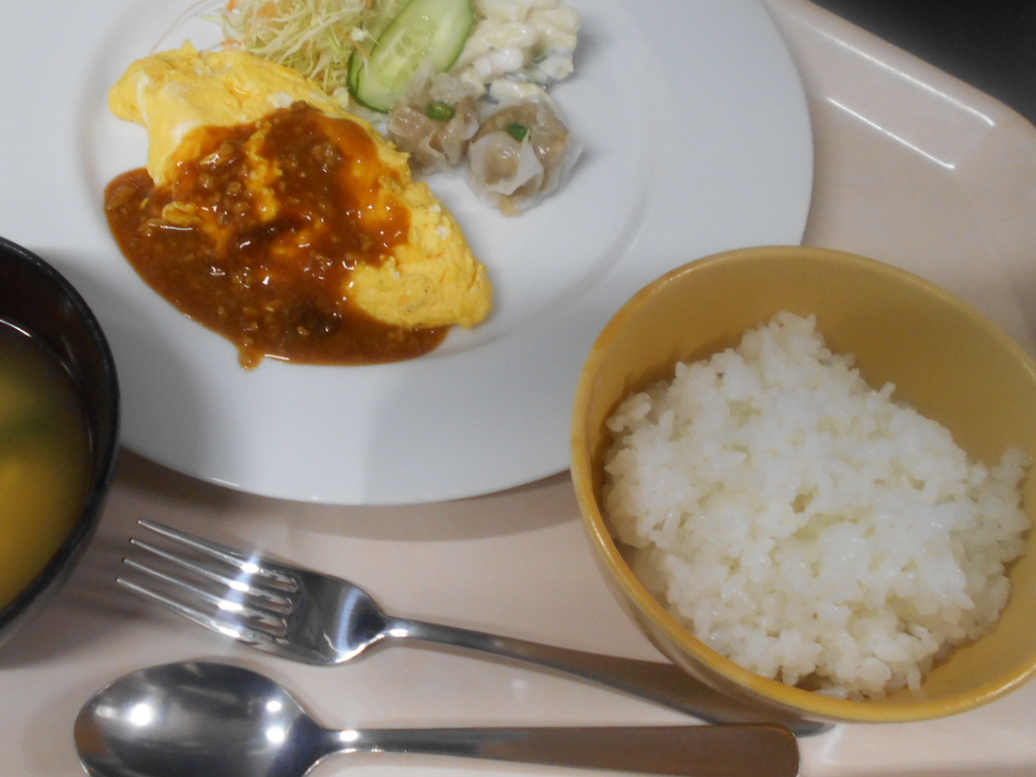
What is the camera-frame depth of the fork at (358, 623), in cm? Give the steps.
Edge pixels: (129, 543), (821, 730)
Actual span across the line of sight ≈ 18.1 cm
Span in the image = √((821 - 129)² + (730 - 543)²) = 717 px
Focal length ≈ 1110 px
Distance = focal length · actual span / span in the image = 1110 · 18.1 / 717 = 28.0 cm
